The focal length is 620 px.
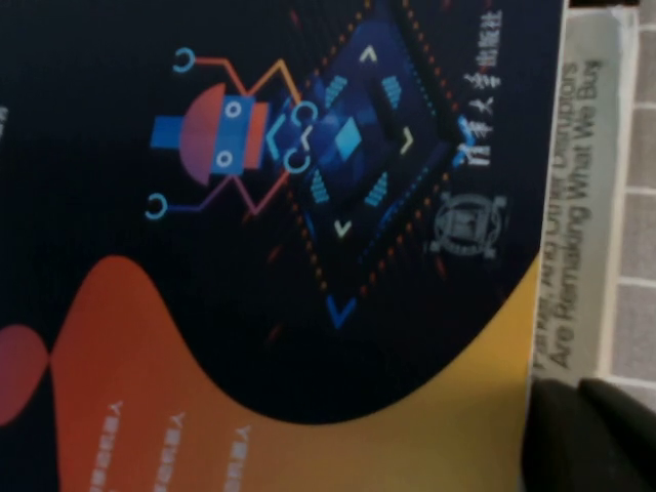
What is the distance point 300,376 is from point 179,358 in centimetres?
2.7

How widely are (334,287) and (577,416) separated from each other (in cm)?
5.1

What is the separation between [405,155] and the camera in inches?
5.05

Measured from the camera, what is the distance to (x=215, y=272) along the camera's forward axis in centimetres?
13.5

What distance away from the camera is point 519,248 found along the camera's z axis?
0.394ft

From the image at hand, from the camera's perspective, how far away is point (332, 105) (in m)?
0.14

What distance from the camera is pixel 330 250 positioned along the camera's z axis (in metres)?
0.13

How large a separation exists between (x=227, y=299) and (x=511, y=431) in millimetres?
63

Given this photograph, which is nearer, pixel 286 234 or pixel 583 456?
pixel 583 456

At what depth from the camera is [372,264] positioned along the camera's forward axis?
126 mm

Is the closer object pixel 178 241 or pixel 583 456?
pixel 583 456

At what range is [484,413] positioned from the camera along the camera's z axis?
0.12m

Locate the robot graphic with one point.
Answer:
[221, 128]

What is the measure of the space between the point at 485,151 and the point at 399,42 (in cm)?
3.1

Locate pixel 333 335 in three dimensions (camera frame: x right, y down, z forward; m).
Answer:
(0.002, 0.015, 0.126)

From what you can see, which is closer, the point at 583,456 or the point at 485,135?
the point at 583,456

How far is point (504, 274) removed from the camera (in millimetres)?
120

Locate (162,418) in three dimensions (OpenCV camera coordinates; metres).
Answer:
(-0.034, 0.033, 0.131)
